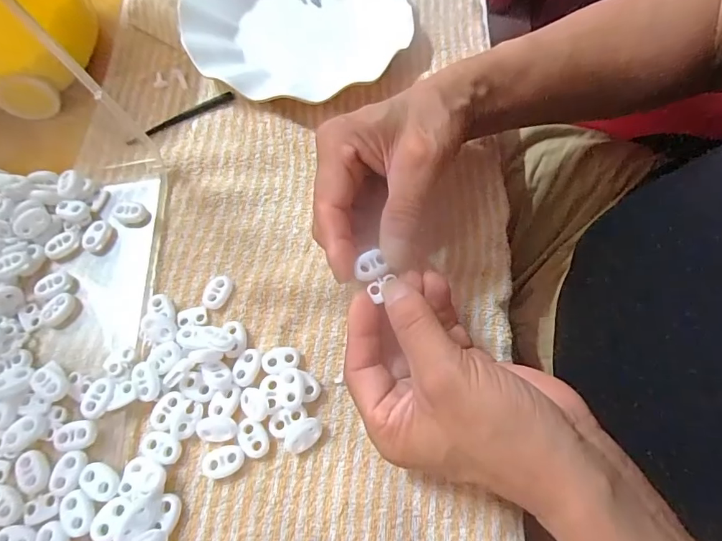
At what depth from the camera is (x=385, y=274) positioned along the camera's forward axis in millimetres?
252

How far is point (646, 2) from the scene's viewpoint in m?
0.307

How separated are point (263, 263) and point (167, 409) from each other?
0.105m

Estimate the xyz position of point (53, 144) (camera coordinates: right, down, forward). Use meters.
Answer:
(-0.267, -0.109, 0.402)

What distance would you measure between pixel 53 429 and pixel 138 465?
54mm

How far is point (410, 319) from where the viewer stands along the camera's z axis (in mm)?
225

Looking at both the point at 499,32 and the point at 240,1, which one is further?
the point at 499,32

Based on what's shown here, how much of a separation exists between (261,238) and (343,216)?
0.091 meters

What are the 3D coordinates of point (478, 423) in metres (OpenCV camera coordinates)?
(0.049, 0.064, 0.192)

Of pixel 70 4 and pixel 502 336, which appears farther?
pixel 70 4

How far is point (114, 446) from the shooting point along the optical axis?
10.32 inches

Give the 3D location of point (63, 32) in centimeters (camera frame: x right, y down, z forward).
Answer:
(-21.2, -17.0, 33.0)

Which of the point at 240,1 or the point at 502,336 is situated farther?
the point at 240,1

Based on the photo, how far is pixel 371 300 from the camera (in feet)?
0.818

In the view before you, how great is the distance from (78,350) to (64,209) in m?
0.096

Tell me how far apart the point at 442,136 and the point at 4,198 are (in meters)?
0.284

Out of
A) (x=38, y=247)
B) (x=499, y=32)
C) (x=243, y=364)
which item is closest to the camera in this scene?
(x=243, y=364)

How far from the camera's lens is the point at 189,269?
309mm

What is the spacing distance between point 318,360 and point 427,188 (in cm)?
12.4

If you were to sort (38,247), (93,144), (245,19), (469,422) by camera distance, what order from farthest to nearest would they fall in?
(245,19) > (93,144) > (38,247) > (469,422)

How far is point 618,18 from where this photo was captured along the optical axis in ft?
0.995

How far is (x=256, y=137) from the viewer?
0.351 metres

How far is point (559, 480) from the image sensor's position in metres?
0.186
